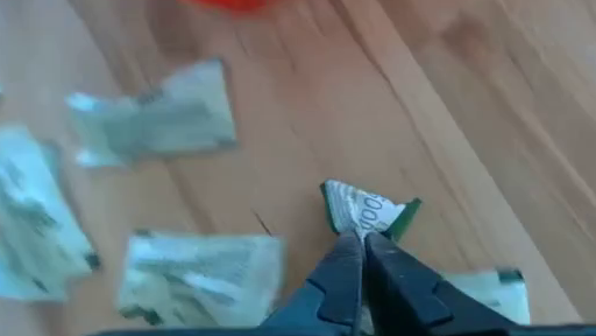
Measured from the camera, the spot at column 52, row 244 is 14.9 cm away.
From where the picture was taken, the spot at column 484, row 111 is about 11.0 cm away.
Measured from the camera, the spot at column 204, row 221 is 13.7 cm away.
Of the spot at column 553, row 320 and the spot at column 107, row 169, the more remote from the camera is the spot at column 107, row 169.
The spot at column 311, row 74 lies at roughly 12.7 cm from the camera.
The distance between the lens and the spot at column 206, row 233 is 13.7 cm.
